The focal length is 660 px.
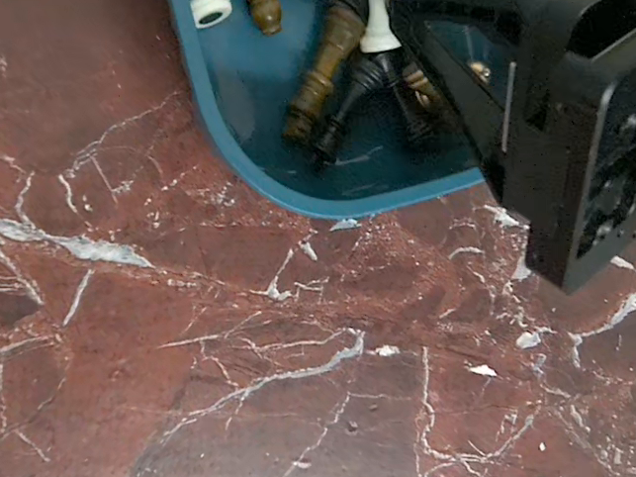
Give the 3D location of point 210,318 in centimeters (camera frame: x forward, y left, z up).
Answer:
(27.3, 4.5, -3.0)

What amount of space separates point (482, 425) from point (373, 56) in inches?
6.51

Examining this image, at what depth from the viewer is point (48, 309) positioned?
250 millimetres

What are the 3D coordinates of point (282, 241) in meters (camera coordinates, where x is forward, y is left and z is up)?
(0.284, 0.016, -0.001)

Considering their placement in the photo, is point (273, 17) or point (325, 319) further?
point (325, 319)

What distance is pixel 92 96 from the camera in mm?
253

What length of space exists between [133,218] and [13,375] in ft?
0.233

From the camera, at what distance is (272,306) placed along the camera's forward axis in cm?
28.3

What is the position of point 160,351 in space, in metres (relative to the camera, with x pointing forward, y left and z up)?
(0.266, 0.064, -0.042)

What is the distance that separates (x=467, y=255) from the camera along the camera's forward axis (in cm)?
31.7

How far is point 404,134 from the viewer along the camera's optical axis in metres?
0.293

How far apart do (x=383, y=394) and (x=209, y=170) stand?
0.120m

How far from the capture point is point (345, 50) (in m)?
0.275

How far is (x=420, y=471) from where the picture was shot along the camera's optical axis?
310 mm

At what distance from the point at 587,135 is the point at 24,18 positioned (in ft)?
0.670

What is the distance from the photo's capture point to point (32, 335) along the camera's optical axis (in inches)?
9.79

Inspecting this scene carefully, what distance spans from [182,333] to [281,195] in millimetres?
86

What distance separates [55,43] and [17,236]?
0.072 meters

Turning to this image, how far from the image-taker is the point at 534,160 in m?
0.175
